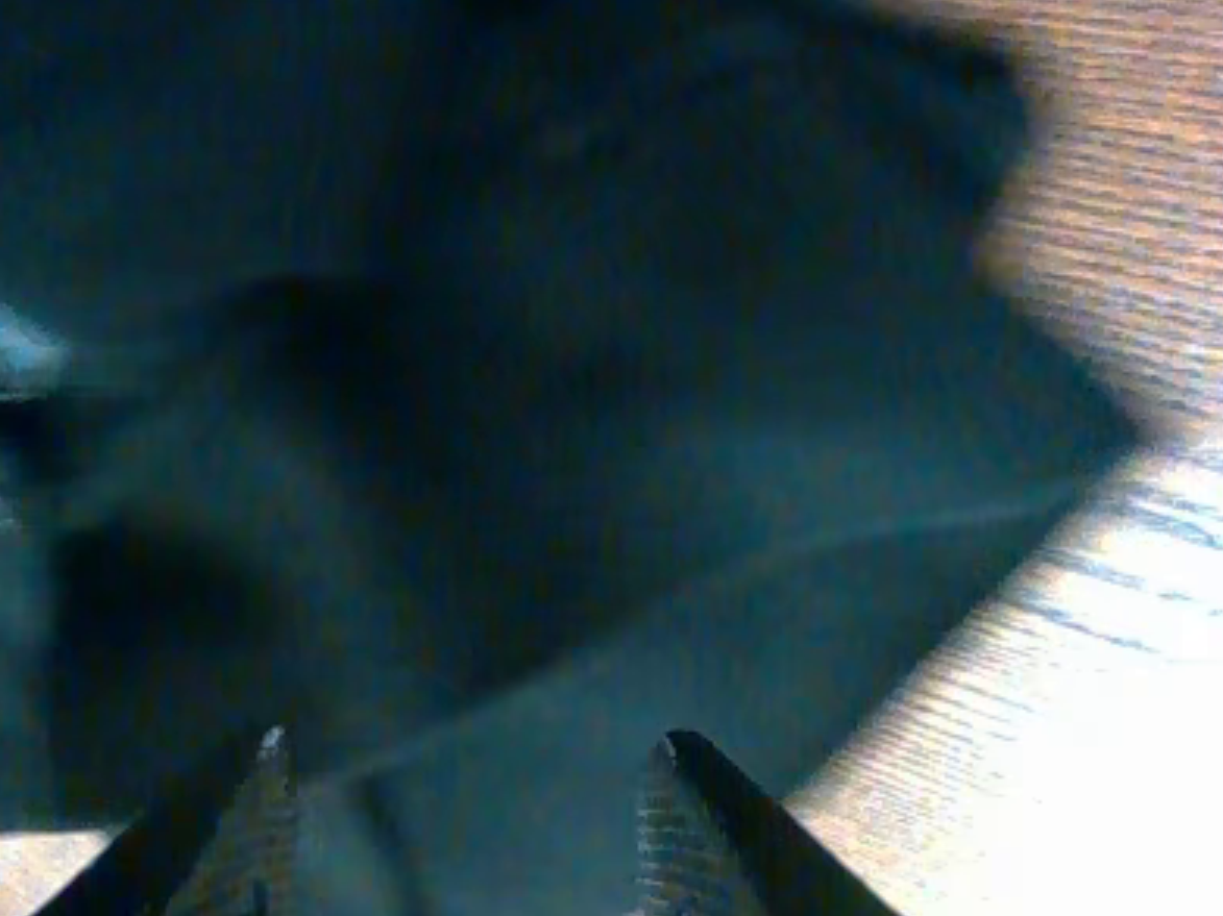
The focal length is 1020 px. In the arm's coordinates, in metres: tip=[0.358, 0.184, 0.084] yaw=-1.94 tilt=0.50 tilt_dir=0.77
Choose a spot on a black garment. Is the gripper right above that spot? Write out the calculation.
Black garment: at (558, 439)
Where the gripper would land: (698, 504)
Error right in the image ≈ -0.026 m
Error up in the image ≈ 0.008 m
Image right, in the arm's axes = (cos(yaw), sin(yaw)) = (cos(-1.94), sin(-1.94)) = (-0.361, -0.933)
Image up, in the arm's axes = (-sin(yaw), cos(yaw)) = (0.933, -0.361)
Move = error right × image right + error up × image up = -0.026 × (-0.361, -0.933) + 0.008 × (0.933, -0.361) = (0.017, 0.021) m
Goal = tip + move = (0.358, 0.184) + (0.017, 0.021) = (0.375, 0.205) m
Length of the move = √(0.017² + 0.021²) = 0.027 m
Lined up (within 0.02 m)? 0.027 ≥ 0.02, so no
